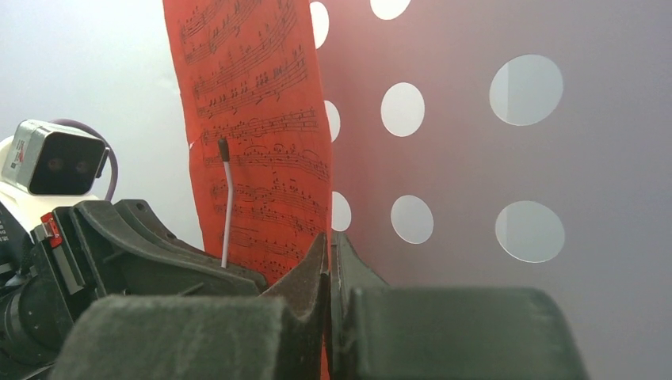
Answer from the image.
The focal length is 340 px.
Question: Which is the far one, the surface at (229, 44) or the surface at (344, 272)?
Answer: the surface at (229, 44)

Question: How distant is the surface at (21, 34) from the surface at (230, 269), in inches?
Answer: 27.9 in

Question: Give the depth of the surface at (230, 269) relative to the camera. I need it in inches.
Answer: 8.1 in

